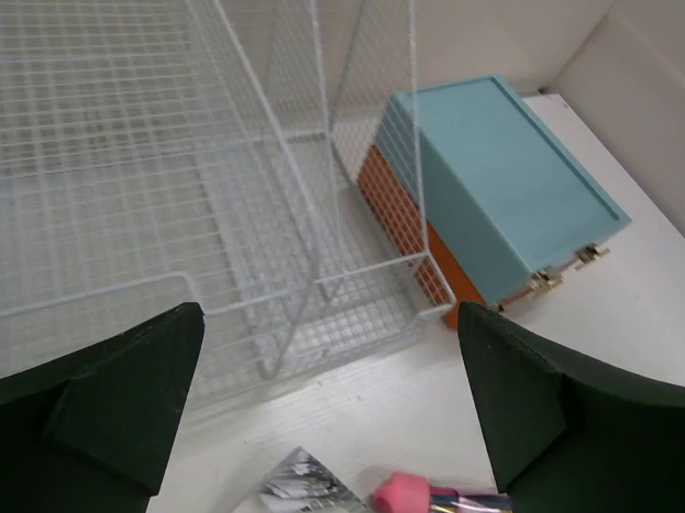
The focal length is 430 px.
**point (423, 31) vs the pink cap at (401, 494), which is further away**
Point (423, 31).

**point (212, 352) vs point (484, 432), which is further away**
Point (212, 352).

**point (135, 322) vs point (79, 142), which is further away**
Point (79, 142).

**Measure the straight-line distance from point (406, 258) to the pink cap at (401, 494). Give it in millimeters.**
216mm.

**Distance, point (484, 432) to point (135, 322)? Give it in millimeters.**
379mm.

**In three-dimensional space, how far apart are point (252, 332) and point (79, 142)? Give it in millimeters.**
295mm.

